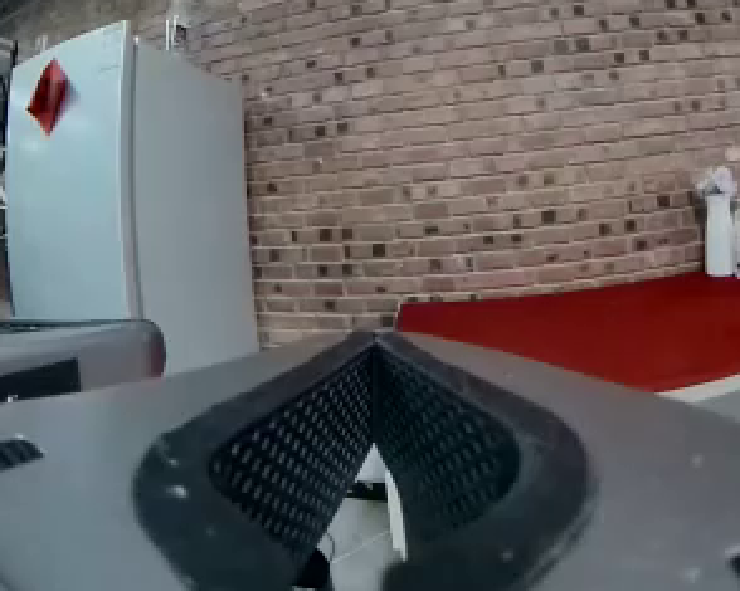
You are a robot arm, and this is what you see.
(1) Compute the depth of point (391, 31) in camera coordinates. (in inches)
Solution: roughly 40.7 in
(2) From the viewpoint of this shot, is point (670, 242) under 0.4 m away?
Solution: no
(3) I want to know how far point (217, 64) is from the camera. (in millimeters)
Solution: roughly 1203 mm
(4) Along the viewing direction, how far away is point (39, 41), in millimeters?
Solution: roughly 1430 mm
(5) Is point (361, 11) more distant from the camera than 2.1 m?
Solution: no
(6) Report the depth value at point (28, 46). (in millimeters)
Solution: roughly 1460 mm
